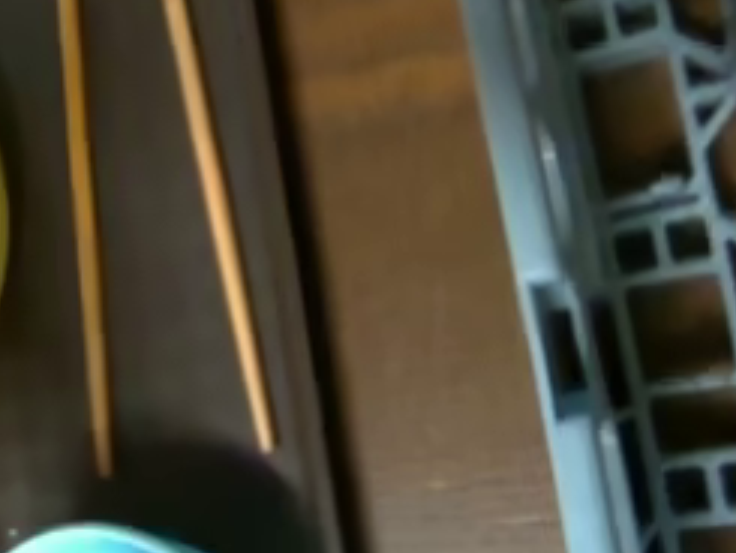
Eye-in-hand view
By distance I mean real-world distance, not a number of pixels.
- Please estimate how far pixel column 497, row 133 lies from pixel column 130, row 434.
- 190 mm
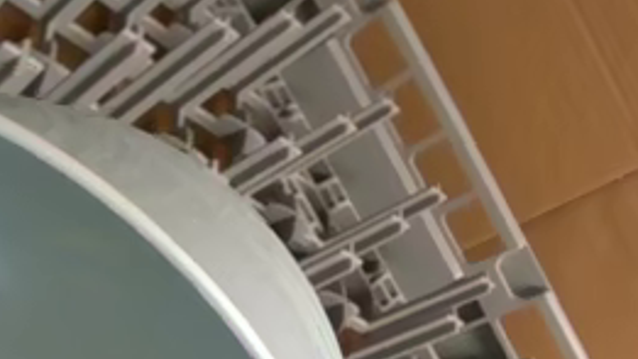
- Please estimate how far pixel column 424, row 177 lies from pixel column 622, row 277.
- 154 mm
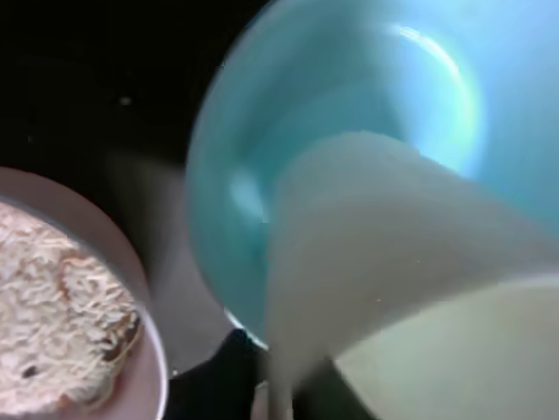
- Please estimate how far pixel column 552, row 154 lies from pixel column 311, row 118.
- 76 mm
